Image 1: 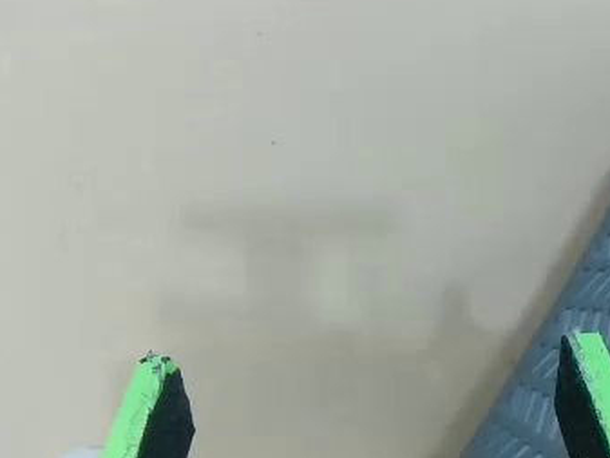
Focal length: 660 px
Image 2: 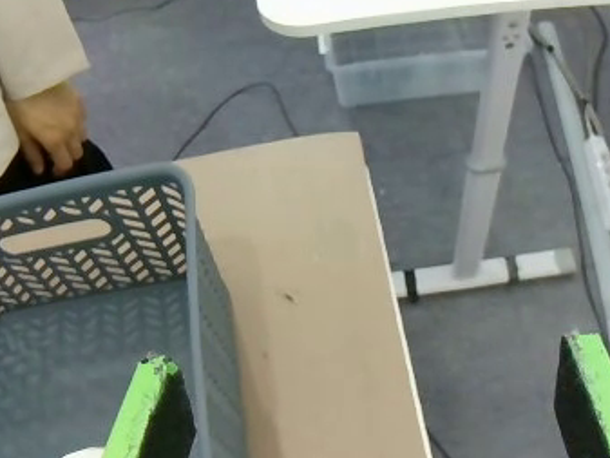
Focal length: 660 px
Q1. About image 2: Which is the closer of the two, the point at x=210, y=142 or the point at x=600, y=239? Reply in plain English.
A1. The point at x=600, y=239.

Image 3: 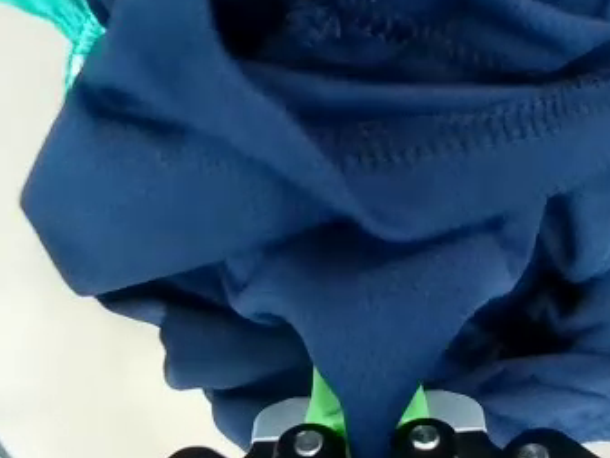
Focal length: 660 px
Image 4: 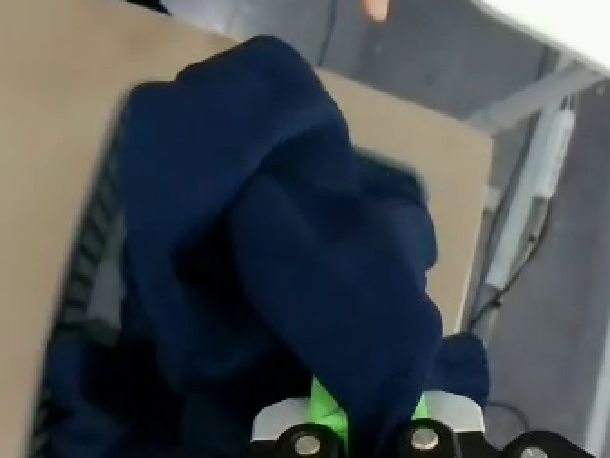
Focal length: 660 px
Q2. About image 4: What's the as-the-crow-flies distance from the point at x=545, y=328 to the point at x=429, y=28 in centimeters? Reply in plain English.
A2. About 83 centimeters.

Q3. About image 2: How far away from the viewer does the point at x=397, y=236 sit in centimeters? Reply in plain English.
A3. That's 149 centimeters.

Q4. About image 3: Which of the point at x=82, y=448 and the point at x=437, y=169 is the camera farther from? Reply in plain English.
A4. The point at x=82, y=448, by depth.

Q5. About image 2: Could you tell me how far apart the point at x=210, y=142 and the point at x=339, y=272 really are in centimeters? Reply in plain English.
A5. Around 128 centimeters.

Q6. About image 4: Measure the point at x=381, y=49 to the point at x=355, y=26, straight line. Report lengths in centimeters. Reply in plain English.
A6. Estimated: 9 centimeters.

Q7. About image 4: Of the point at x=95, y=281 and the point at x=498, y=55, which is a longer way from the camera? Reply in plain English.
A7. The point at x=498, y=55.

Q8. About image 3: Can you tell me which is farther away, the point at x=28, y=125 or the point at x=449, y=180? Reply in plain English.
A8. The point at x=28, y=125 is deeper.

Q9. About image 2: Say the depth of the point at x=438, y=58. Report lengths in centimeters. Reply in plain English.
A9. Looks like 159 centimeters.

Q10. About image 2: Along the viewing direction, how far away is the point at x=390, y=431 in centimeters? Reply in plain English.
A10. Close to 41 centimeters.

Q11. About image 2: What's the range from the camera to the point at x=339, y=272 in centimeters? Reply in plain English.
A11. 47 centimeters.

